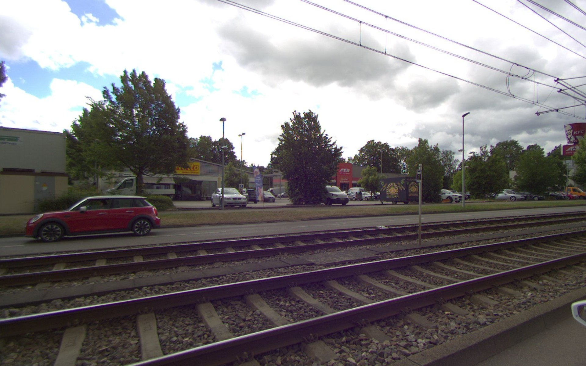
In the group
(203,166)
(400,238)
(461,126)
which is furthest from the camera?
(203,166)

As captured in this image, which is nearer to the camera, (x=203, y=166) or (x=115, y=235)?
(x=115, y=235)

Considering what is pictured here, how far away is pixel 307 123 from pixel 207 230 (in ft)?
51.5

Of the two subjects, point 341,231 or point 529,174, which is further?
point 529,174

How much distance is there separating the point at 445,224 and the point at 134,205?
39.2 ft

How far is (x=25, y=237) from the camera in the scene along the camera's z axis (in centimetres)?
966

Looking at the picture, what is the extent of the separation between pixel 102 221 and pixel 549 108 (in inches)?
892

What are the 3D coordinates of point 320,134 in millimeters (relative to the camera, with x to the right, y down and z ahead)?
(2114, -4088, 25323)

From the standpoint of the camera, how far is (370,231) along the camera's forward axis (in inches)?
398

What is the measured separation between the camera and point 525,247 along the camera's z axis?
290 inches

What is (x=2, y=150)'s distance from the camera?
751 inches

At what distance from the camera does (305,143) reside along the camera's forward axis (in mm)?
28380

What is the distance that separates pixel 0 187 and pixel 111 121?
6.97 meters

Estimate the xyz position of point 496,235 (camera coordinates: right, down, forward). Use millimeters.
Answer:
(5774, 1389, 8624)

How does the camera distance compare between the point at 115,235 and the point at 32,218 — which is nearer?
the point at 115,235

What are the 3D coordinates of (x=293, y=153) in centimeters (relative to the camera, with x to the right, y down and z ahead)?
(-15, -263, 2559)

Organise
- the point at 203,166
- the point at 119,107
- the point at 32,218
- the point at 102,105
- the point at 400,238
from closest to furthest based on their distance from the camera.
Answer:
the point at 400,238 → the point at 32,218 → the point at 119,107 → the point at 102,105 → the point at 203,166

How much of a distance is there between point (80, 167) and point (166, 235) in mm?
28064

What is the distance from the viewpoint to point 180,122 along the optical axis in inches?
849

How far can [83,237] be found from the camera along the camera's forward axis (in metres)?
9.73

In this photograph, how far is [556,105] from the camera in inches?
663

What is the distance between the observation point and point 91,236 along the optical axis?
384 inches

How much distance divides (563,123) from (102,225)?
263ft
